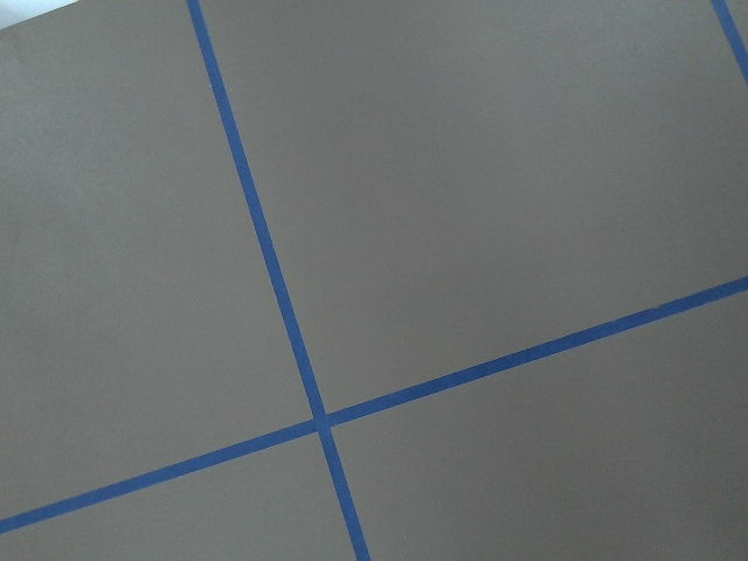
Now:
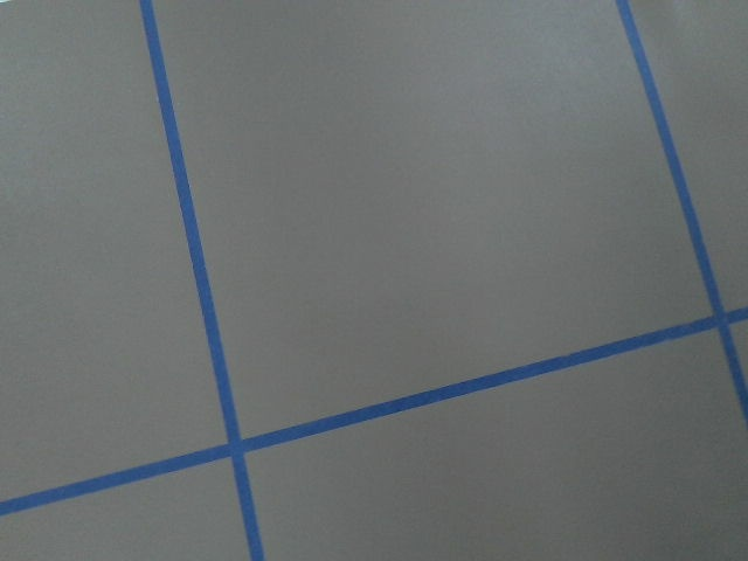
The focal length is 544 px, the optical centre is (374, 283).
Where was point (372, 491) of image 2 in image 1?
[461, 459]
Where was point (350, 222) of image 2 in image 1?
[414, 188]
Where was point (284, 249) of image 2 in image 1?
[350, 222]
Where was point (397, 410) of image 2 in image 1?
[480, 376]
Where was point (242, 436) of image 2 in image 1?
[327, 411]
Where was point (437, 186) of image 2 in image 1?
[502, 142]
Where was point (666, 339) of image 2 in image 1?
out of view
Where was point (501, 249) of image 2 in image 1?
[576, 201]
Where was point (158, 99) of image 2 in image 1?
[212, 84]
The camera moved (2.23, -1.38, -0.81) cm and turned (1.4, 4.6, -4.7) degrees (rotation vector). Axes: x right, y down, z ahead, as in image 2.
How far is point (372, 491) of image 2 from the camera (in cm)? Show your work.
In image 1: (461, 459)
Lens distortion: small
With the camera's turn undone = (461, 459) rotated by (-1.4, -4.6, 4.7) degrees = (402, 477)
Parallax in x = 402 - 372 = 30 px
Pixels from centre = 402 - 374 = 28 px
Depth = (focal length × move right - pixels from centre × move ahead) / parallax = (544 × 2.23 - 28 × (-0.81)) / 30 = (1213.12 - (-22.68)) / 30 = 1235.8 / 30 = 41.2 cm
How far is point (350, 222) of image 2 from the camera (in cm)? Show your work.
In image 1: (414, 188)
Lens distortion: small
With the camera's turn undone = (414, 188) rotated by (-1.4, -4.6, 4.7) degrees = (377, 204)
Parallax in x = 377 - 350 = 27 px
Pixels from centre = 377 - 374 = 3 px
Depth = (focal length × move right - pixels from centre × move ahead) / parallax = (544 × 2.23 - 3 × (-0.81)) / 27 = (1213.12 - (-2.43)) / 27 = 1215.55 / 27 = 45.0 cm
